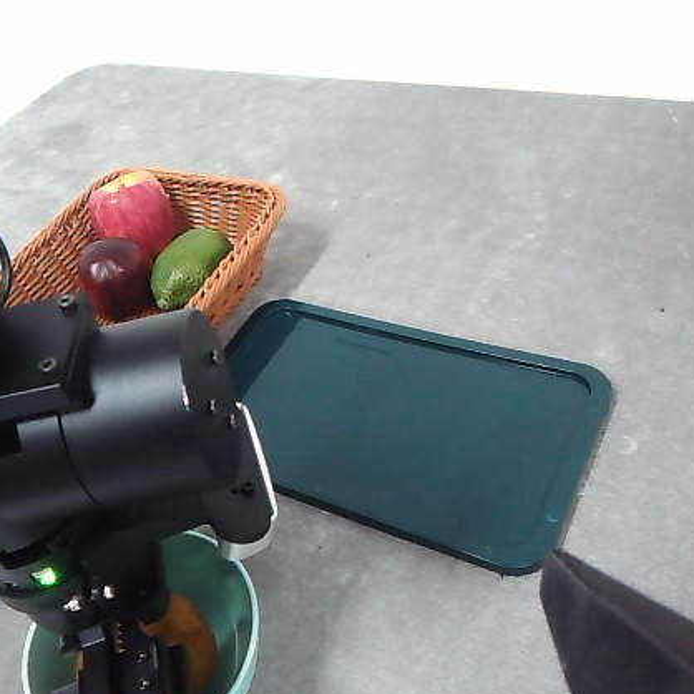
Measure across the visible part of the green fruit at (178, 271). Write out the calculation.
True span ~ 7.6 cm
Edge pixels: (154, 300), (216, 230)
Span in pixels = sqrt((216 - 154)**2 + (300 - 230)**2) = 94 px
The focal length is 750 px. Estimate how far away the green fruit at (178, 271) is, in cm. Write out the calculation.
Distance from the camera = focal length * true span / span in pixels = 750 * 7.6 / 94 = 60.6 cm
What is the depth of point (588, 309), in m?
0.53
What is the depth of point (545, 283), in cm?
55.8
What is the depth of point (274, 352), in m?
0.56
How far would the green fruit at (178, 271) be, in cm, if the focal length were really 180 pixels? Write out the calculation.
Distance from the camera = focal length * true span / span in pixels = 180 * 7.6 / 94 = 14.6 cm
